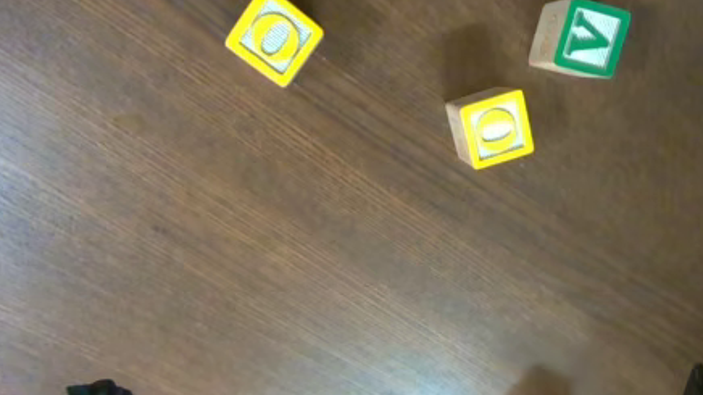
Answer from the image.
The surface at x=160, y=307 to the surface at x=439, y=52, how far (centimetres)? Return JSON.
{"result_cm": 19.7}
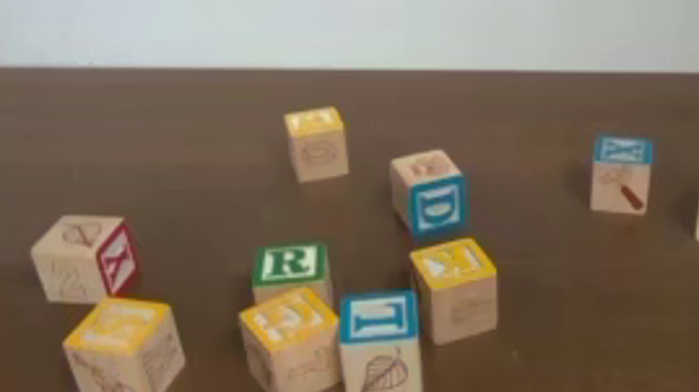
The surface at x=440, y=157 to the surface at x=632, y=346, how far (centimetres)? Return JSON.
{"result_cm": 14.7}
